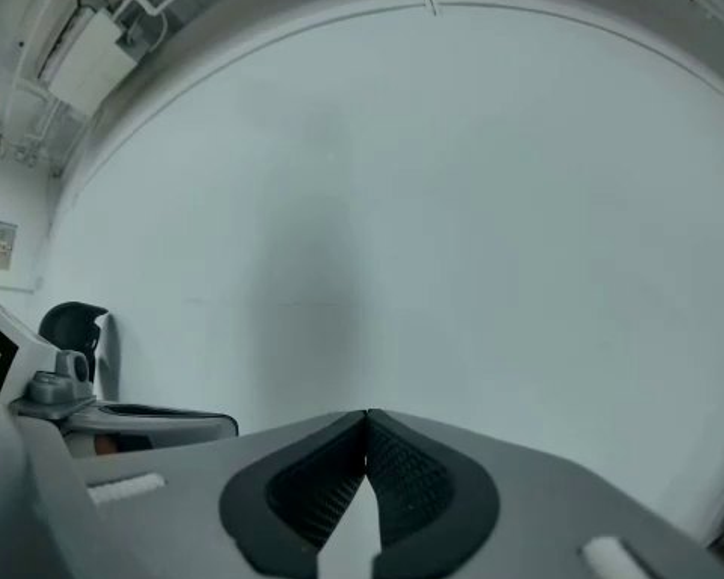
What's the camera's distance to the spot at pixel (492, 145) in centimetres? Return JSON.
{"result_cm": 35.4}
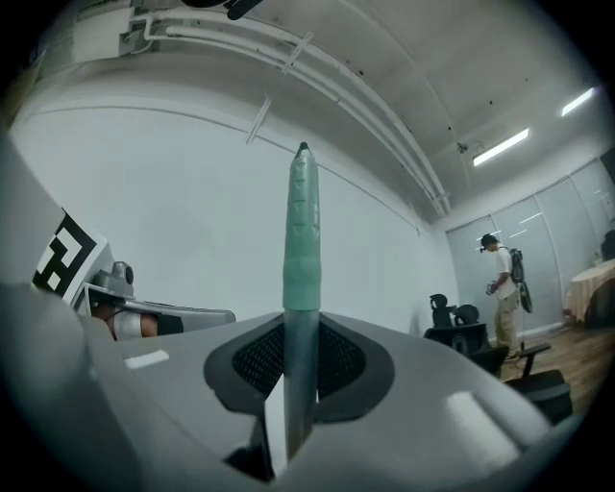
What's the camera's distance to the spot at pixel (283, 233) in centimetres? Return JSON.
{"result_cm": 70.1}
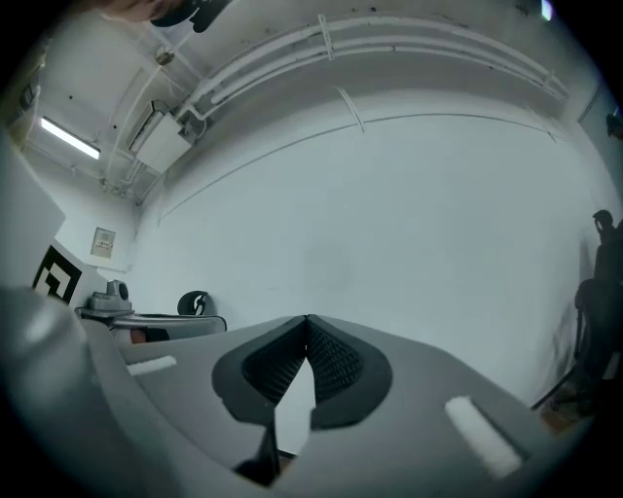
What's the camera's distance to the spot at pixel (429, 158) in centimetres? Return JSON.
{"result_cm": 61.7}
